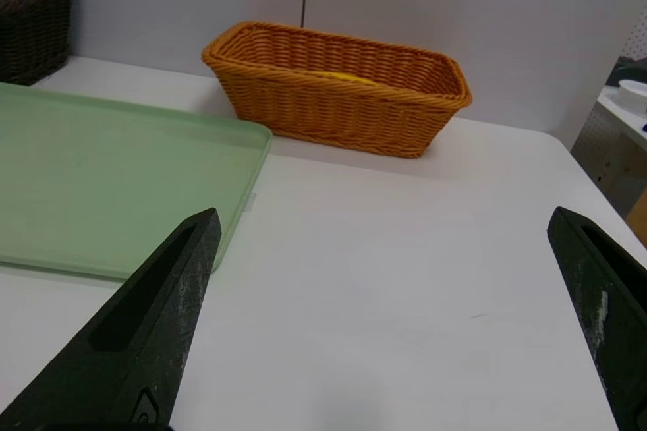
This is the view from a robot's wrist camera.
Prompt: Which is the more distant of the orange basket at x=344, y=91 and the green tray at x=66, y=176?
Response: The orange basket

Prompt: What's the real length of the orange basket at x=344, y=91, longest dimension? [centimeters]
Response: 25.7 cm

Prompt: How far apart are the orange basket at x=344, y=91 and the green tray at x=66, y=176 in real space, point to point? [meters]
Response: 0.269 m

